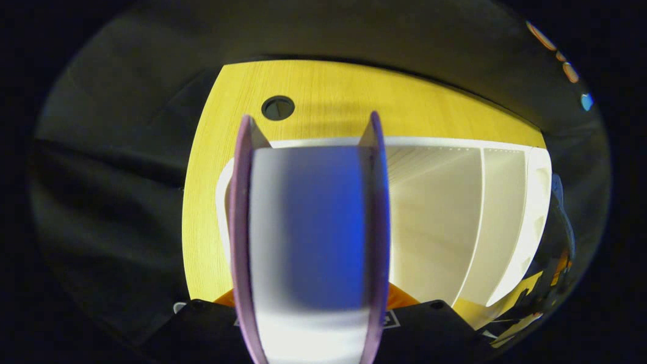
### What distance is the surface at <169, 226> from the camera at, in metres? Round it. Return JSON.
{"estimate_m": 0.50}

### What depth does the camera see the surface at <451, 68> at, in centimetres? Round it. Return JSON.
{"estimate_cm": 26}

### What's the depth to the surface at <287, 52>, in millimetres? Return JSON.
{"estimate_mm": 307}

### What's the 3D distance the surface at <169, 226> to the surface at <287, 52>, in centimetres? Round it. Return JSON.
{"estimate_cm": 68}

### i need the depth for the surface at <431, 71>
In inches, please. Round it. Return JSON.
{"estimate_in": 12}

